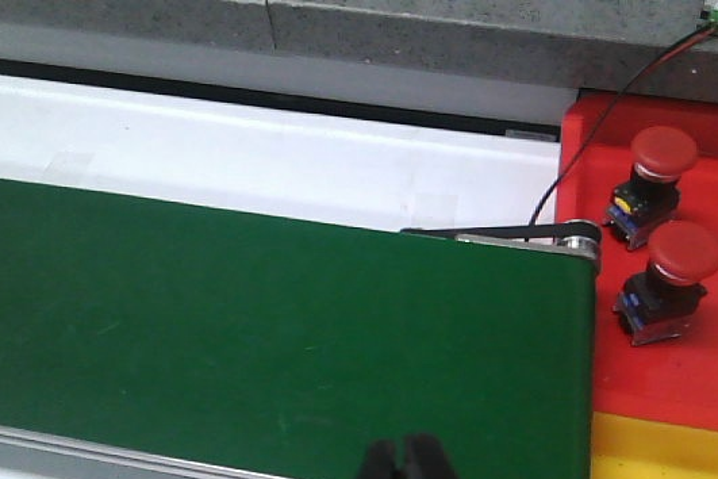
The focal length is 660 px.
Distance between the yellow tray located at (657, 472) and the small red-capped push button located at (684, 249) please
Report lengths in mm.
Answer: 122 millimetres.
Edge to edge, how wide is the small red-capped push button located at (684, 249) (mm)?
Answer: 37 millimetres.
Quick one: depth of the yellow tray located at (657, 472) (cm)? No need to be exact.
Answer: 37 centimetres.
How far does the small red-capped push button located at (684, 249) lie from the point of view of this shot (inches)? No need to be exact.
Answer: 14 inches.
